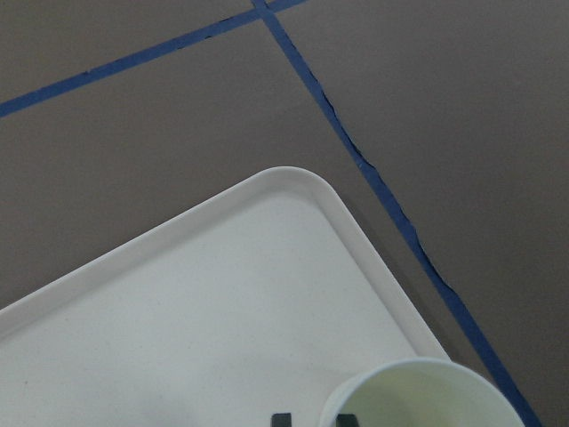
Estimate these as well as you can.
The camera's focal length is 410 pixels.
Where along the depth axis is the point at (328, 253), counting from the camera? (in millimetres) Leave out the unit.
249
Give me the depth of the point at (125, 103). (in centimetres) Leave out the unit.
27.2
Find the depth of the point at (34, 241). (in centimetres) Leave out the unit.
23.9
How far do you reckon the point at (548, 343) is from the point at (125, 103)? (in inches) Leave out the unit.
11.9
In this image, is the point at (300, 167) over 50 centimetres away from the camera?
No
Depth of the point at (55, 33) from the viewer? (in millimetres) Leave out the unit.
284
